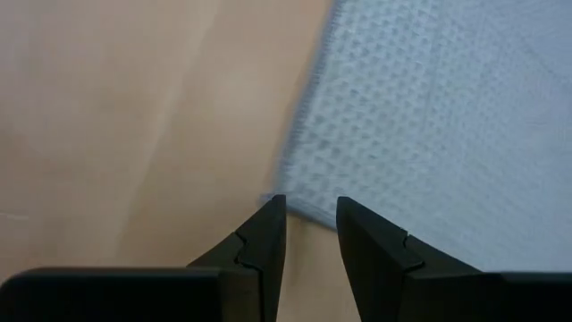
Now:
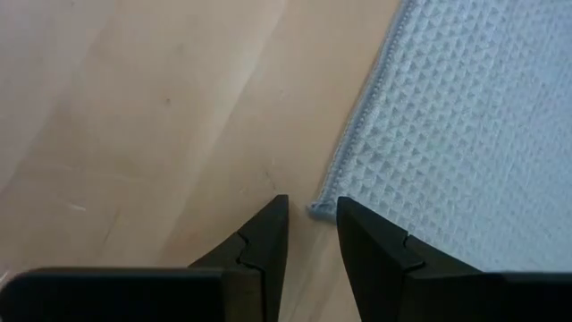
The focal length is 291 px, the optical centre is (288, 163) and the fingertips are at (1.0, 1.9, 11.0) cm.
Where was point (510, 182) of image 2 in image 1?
[468, 159]
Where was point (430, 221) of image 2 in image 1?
[390, 202]
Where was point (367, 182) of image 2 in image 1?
[318, 169]
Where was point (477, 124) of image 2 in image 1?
[425, 105]
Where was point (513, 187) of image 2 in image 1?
[468, 164]
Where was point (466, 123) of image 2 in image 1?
[413, 106]
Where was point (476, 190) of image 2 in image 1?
[434, 169]
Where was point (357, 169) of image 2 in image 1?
[307, 157]
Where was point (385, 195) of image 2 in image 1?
[338, 180]
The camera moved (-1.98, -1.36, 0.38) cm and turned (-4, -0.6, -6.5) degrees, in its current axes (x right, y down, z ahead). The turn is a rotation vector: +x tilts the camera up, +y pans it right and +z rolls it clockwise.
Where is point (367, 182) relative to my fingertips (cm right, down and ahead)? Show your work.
In image 1: (318, 169)
Lens distortion: small
Corrected for the turn = (318, 169) rotated by (4, 0.6, 6.5) degrees = (321, 152)
Disparity in x = 321 - 367 = -46 px
Pixels from centre = 321 - 288 = 33 px
Depth = (focal length × move right - pixels from centre × move ahead) / disparity = (291 × (-1.98) - 33 × 0.38) / (-46) = (-576.18 - 12.54) / (-46) = -588.72 / (-46) = 12.8 cm
Right of the camera = (x - centre x) × depth / focal length = (367 - 288) × 12.8 / 291 = 3.5 cm
Down from the camera = (y - centre y) × depth / focal length = (182 - 163) × 12.8 / 291 = 0.8 cm
From the fingertips = (right, down, depth) - fingertips = (3.5, 0.8, 12.8) - (1.0, 1.9, 11.0) = (2.5, -1.1, 1.8) cm
Would closing now pinch that exact spot? no
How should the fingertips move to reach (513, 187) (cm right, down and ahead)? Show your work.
In image 1: (468, 164)
Lens distortion: small
Corrected for the turn = (468, 164) rotated by (4, 0.6, 6.5) degrees = (472, 164)
Disparity in x = 472 - 513 = -41 px
Pixels from centre = 472 - 288 = 184 px
Depth = (focal length × move right - pixels from centre × move ahead) / disparity = (291 × (-1.98) - 184 × 0.38) / (-41) = (-576.18 - 69.92) / (-41) = -646.1 / (-41) = 15.8 cm
Right of the camera ≈ 12.4 cm
Down from the camera ≈ 1.3 cm
From the fingertips = (right, down, depth) - fingertips = (12.4, 1.3, 15.8) - (1.0, 1.9, 11.0) = (11.4, -0.6, 4.8) cm
Would closing now pinch that exact spot? no
